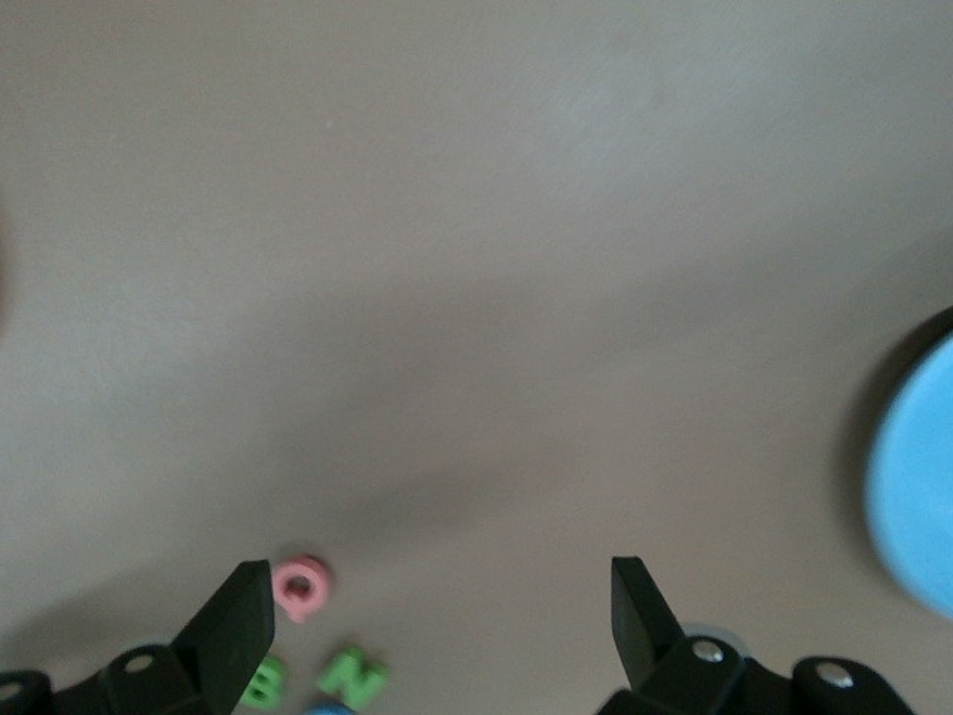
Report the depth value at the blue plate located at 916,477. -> ~31.0 cm.
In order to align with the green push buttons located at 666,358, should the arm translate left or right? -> Not visible.
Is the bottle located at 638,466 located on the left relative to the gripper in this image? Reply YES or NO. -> Not visible.
